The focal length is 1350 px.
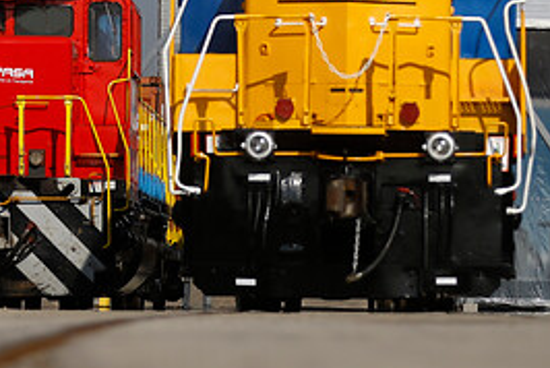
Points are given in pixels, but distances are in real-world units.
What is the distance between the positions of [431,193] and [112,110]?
4.96 meters

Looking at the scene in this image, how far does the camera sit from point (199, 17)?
10.8m

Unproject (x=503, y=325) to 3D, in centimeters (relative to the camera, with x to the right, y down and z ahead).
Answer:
(75, 47, 449)

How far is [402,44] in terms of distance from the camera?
34.3ft

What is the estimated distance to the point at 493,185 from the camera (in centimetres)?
1005

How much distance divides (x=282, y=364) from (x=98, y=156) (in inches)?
456

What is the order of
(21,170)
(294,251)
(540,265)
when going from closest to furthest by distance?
(294,251), (21,170), (540,265)

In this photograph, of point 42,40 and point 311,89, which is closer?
point 311,89

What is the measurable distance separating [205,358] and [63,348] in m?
0.71

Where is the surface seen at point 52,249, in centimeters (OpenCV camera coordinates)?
(-218, 64, 1308)

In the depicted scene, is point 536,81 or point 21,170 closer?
point 21,170

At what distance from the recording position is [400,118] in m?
10.3

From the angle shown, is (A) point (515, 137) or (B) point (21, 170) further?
(B) point (21, 170)

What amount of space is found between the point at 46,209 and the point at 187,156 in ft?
11.1

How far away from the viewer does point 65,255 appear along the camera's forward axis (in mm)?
13081

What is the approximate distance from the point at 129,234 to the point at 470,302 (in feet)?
23.2

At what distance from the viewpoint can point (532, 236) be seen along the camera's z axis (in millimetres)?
19789

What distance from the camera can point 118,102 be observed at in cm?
1404

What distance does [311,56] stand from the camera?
33.9 ft

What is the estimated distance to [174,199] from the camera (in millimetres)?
10106

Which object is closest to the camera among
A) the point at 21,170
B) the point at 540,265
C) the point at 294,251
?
the point at 294,251

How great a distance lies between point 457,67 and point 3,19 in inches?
222

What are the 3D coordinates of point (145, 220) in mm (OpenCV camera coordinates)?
(-1428, 399, 14845)
